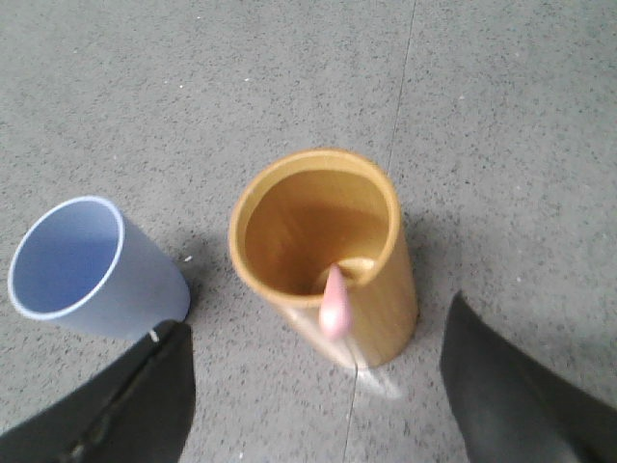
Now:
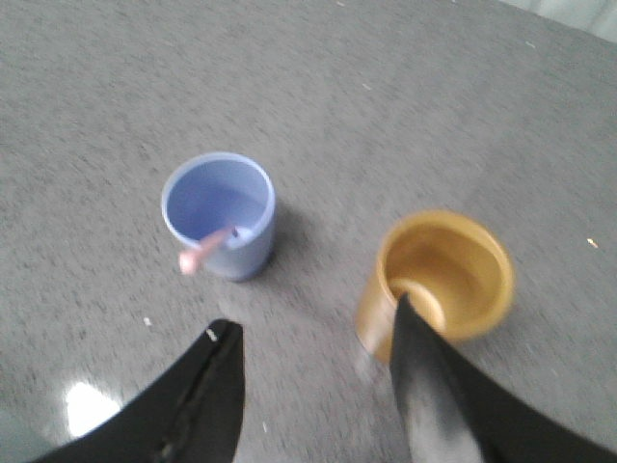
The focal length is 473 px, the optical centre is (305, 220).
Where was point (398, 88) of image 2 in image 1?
[280, 65]
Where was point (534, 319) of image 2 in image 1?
[506, 238]
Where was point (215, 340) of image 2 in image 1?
on the gripper
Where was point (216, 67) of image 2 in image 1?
[97, 129]
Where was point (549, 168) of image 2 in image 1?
[465, 69]
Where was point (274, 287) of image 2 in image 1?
[204, 327]
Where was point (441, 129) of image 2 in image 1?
[335, 85]
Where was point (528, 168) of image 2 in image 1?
[442, 79]
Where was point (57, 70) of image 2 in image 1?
out of view
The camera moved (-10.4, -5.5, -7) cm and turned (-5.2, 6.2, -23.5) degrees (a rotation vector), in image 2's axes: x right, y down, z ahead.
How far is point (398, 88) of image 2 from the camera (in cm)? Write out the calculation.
Match in image 1: (280, 65)
Lens distortion: small
With the camera's turn undone = (280, 65) rotated by (5.2, -6.2, 23.5) degrees = (304, 9)
Shift in x = 304 − 398 = -94 px
Pixels from centre = 304 − 305 = -1 px
Depth = (focal length × move right − pixels from centre × move ahead) / shift = (473 × (-10.4) − (-1) × (-7)) / (-94) = (-4919.2 − 7) / (-94) = -4926.2 / (-94) = 52.4 cm
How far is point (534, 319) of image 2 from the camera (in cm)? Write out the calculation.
Match in image 1: (506, 238)
Lens distortion: small
With the camera's turn undone = (506, 238) rotated by (5.2, -6.2, 23.5) degrees = (434, 262)
Shift in x = 434 − 534 = -100 px
Pixels from centre = 434 − 305 = 129 px
Depth = (focal length × move right − pixels from centre × move ahead) / shift = (473 × (-10.4) − 129 × (-7)) / (-100) = (-4919.2 − (-903)) / (-100) = -4016.2 / (-100) = 40.2 cm
